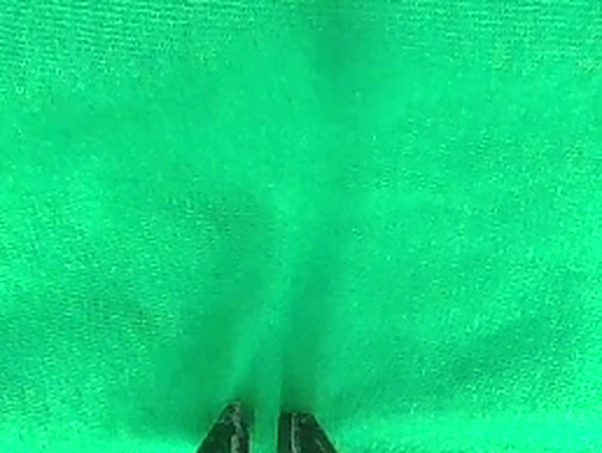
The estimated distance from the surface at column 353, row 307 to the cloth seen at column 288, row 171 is 2.4 cm.
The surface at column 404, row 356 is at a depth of 13.9 cm.
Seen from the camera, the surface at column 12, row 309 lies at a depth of 14.2 cm.
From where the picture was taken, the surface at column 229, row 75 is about 12.1 cm away.
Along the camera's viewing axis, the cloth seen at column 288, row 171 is 12.7 cm out.
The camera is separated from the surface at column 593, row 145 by 12.0 cm.
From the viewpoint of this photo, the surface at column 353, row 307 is 13.6 cm away.
